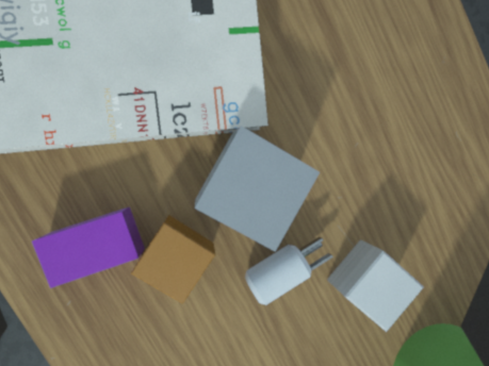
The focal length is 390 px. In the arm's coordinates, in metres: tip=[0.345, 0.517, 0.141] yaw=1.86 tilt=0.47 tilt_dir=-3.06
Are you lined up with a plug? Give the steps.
Plug: pixel (282, 270)
Going straight down, the gripper lands at: (216, 217)
Gap right in the picture: about 0.041 m
Gap up in the picture: about -0.036 m
Picture right, in the arm's axes = (cos(yaw), sin(yaw)) = (cos(1.86), sin(1.86)) = (-0.285, 0.958)
Picture up, in the arm's axes = (-sin(yaw), cos(yaw)) = (-0.958, -0.285)
Move = gap right * picture right + gap up * picture up = 0.041 * (-0.285, 0.958) + (-0.036) * (-0.958, -0.285) = (0.023, 0.050) m
New position = tip + move = (0.345, 0.517) + (0.023, 0.050) = (0.368, 0.567) m
Distance to move = sqrt(0.023^2 + 0.050^2) = 0.055 m
Lined up (within 0.02 m)? 0.055 >= 0.02, so no
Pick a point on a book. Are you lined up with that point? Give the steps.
Book: pixel (102, 21)
Going straight down, the gripper lands at: (216, 217)
Gap right in the picture: about -0.060 m
Gap up in the picture: about 0.103 m
Picture right, in the arm's axes = (cos(yaw), sin(yaw)) = (cos(1.86), sin(1.86)) = (-0.285, 0.958)
Picture up, in the arm's axes = (-sin(yaw), cos(yaw)) = (-0.958, -0.285)
Move = gap right * picture right + gap up * picture up = -0.060 * (-0.285, 0.958) + 0.103 * (-0.958, -0.285) = (-0.082, -0.087) m
New position = tip + move = (0.345, 0.517) + (-0.082, -0.087) = (0.263, 0.430) m
Distance to move = sqrt((-0.082)^2 + (-0.087)^2) = 0.120 m
Lined up (within 0.02 m)? 0.120 >= 0.02, so no
